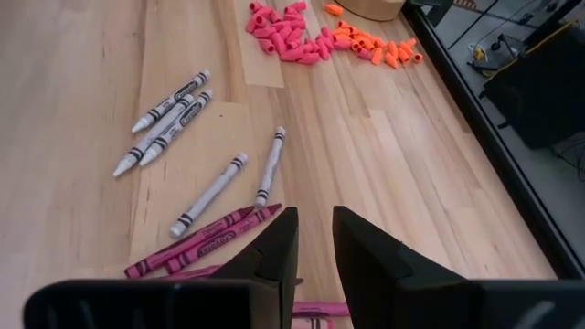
Operator: Camera-to-pixel [318, 263] range? (Unit: metres)
Robot: 0.221
Operator: As seen in the photo, which lies farther from the camera: pixel [537, 69] or pixel [126, 249]?
Robot: pixel [537, 69]
Operator: Let me check the distance from pixel [380, 89] to pixel [209, 146]. (Unit: metres)
Robot: 0.229
Operator: I'm wondering how far pixel [236, 200] is from pixel [126, 249]. (Unit: metres)
Robot: 0.078
